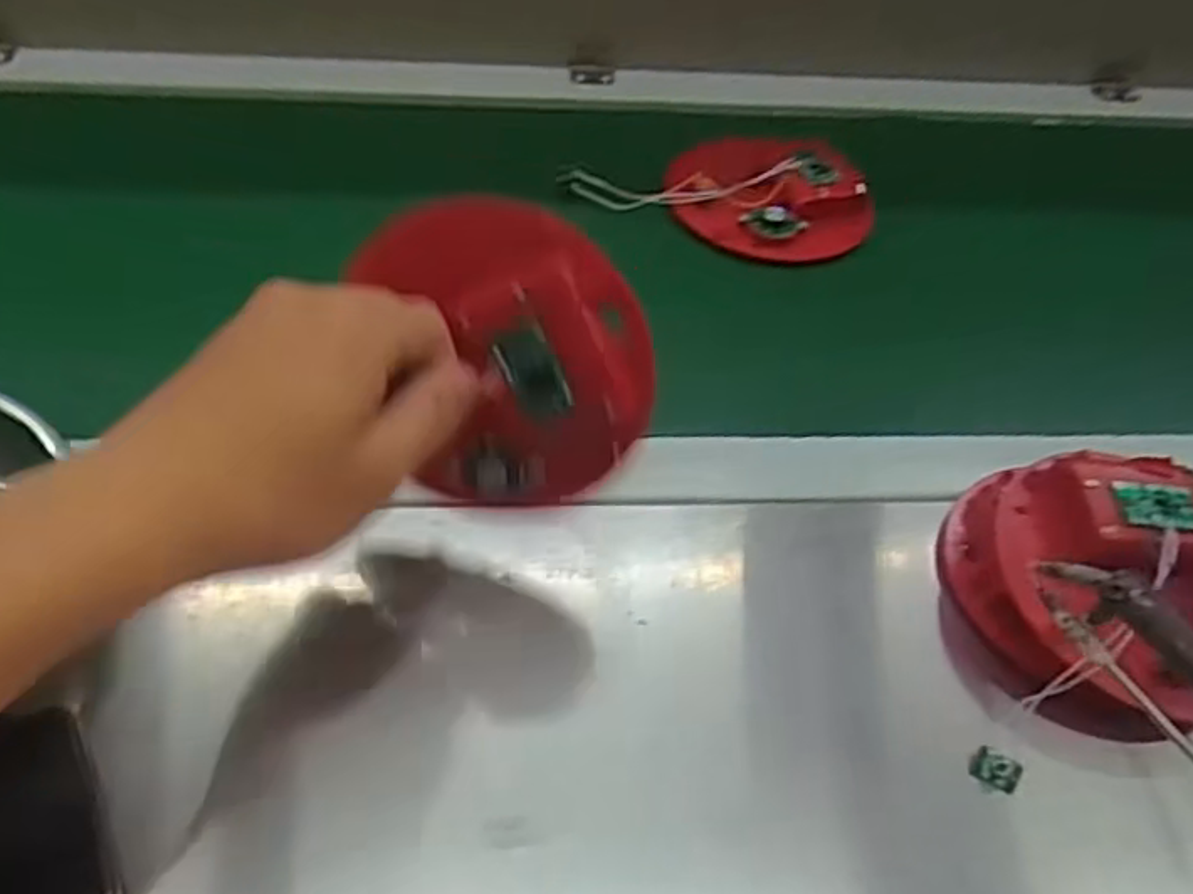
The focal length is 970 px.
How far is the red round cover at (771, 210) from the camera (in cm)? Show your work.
Opposite edges: (667, 204), (874, 204)
Actual size ≈ 12.5 cm
Size in the image = 874 - 667 = 207 px
Distance = focal length × actual size / size in the image = 970 × 12.5 / 207 = 58.6 cm
